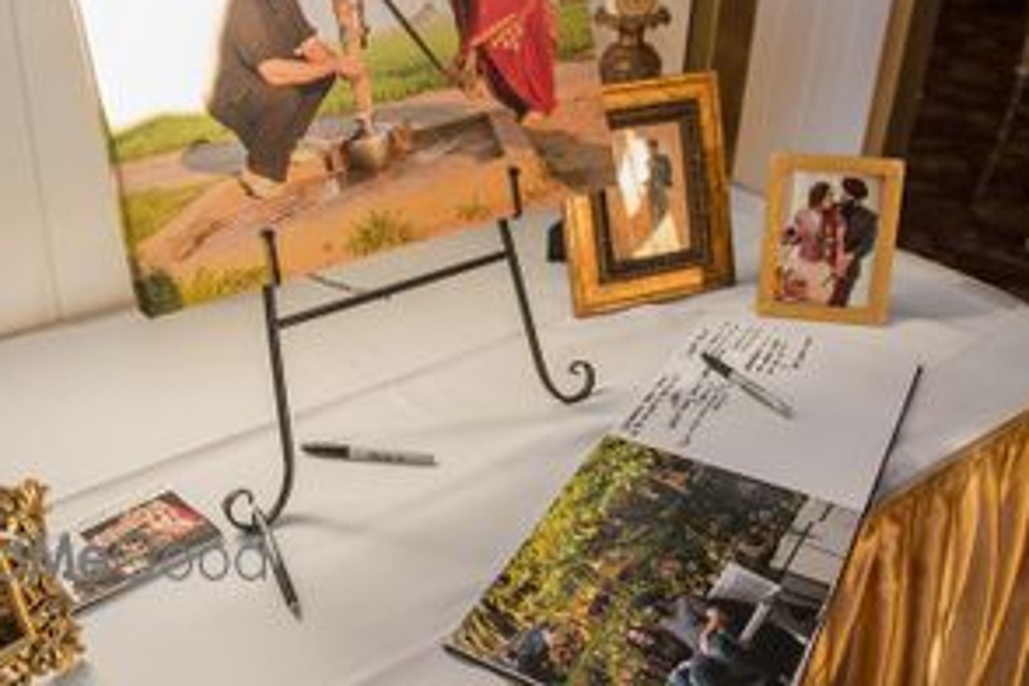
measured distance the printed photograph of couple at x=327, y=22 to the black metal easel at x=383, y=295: 0.29 m
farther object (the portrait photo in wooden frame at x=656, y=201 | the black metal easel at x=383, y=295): the portrait photo in wooden frame
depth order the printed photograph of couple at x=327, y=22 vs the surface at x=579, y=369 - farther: the surface at x=579, y=369
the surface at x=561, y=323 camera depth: 1.78 m
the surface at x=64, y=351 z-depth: 1.71 m
